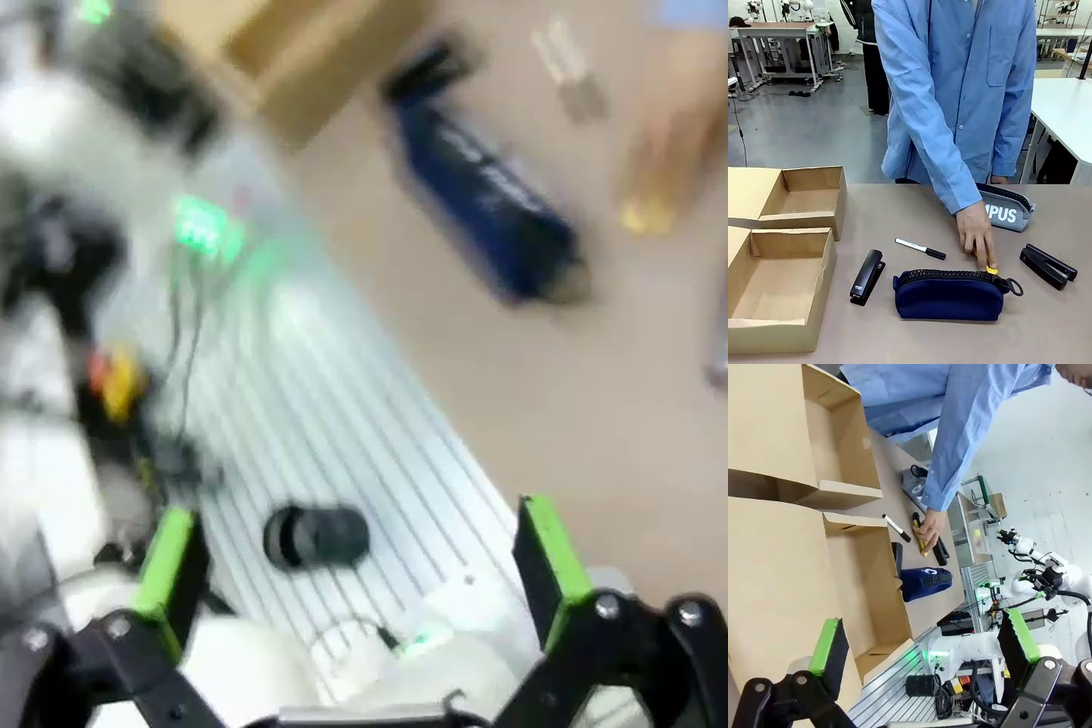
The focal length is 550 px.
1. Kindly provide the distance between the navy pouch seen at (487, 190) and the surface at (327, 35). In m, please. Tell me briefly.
Just about 0.315 m.
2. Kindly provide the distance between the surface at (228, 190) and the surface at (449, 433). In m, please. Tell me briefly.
Just about 0.608 m.
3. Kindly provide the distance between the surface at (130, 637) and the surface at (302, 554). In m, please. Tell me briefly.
Just about 0.508 m.
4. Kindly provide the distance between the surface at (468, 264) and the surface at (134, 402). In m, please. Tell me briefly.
Just about 0.652 m.
